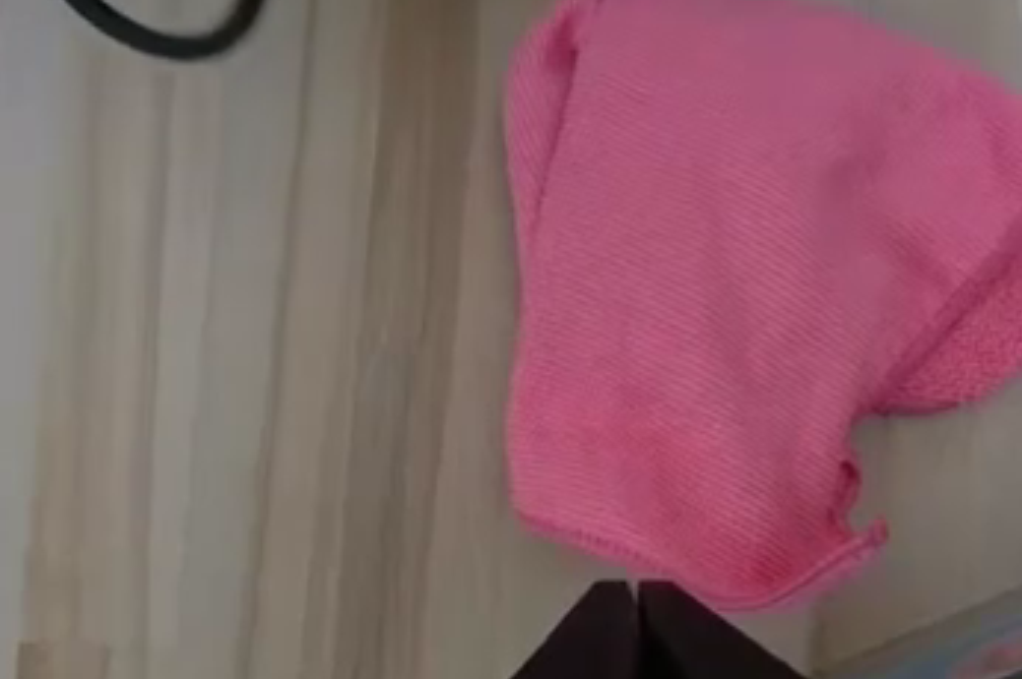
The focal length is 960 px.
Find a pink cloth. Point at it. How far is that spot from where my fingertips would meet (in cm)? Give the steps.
Where the fingertips would meet: at (651, 636), depth ~ 11.0 cm
Pink cloth: at (801, 196), depth ~ 24.6 cm
Ahead = object depth - fingertip depth = 24.6 - 11.0 = 13.6 cm
Right of the fingertips ~ 5.2 cm
Down from the fingertips ~ -9.0 cm
Distance = sqrt(ahead**2 + right**2 + down**2) = sqrt(13.6**2 + 5.2**2 + (-9.0)**2) = 17.1 cm
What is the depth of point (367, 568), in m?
0.28
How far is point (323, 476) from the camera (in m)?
0.28
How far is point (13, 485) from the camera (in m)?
0.28
